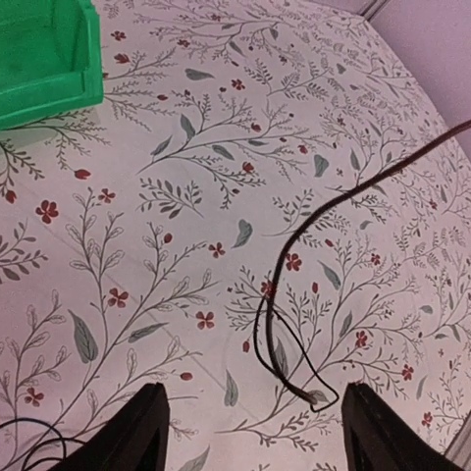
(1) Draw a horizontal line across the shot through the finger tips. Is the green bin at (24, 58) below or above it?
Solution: The green bin at (24, 58) appears above the finger tips in the shot.
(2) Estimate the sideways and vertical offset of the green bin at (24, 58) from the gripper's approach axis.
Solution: Move the gripper 21.4 centimeters left and 13.2 centimeters up.
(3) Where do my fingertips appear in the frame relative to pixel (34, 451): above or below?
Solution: The fingertips appear above pixel (34, 451) in the frame.
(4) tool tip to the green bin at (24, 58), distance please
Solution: Estimated at 33.0 centimeters.
